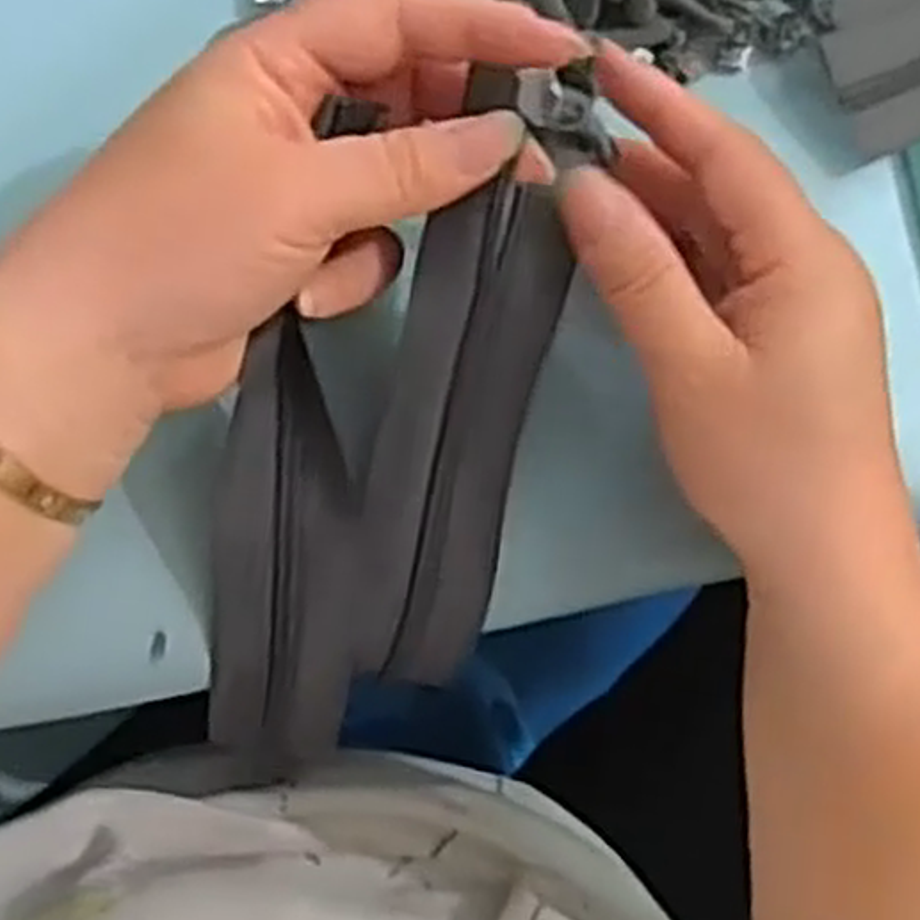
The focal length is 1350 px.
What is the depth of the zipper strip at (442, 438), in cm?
36.6
